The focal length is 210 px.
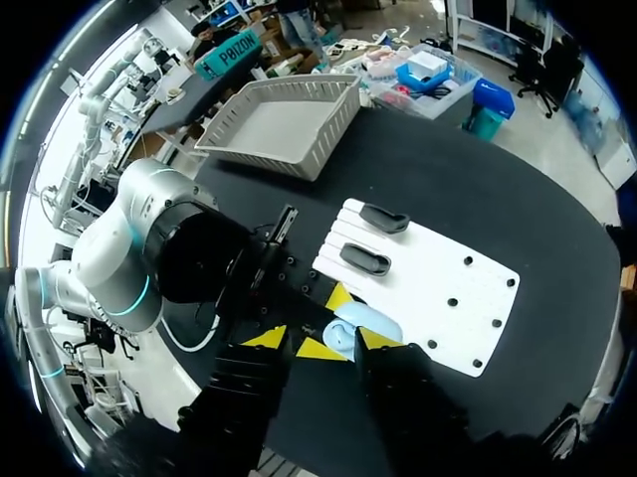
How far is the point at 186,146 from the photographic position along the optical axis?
6.612ft

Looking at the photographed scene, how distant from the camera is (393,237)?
0.913 feet

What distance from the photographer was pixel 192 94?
0.820 meters

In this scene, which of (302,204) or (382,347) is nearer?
(382,347)

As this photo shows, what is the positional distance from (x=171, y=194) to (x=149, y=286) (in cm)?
15.6

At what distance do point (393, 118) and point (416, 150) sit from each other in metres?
0.095

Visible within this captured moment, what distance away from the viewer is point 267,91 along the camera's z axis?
0.432m

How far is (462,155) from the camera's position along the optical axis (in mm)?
280

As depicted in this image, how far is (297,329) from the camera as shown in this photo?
14.6 centimetres

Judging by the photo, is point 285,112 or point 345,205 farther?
point 285,112

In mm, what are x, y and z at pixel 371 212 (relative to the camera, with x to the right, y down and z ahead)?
(64, -49, 269)

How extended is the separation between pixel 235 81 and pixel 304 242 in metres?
1.177

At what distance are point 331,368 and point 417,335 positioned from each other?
0.423 ft

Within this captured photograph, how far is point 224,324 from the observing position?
6.28 inches

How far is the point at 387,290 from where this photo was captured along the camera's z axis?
0.869ft

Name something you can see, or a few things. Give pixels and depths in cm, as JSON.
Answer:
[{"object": "case", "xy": [364, 321], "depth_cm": 12.2}]

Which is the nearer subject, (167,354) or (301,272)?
(301,272)

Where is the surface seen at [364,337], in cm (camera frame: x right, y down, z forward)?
(2.0, 4.3, 9.5)
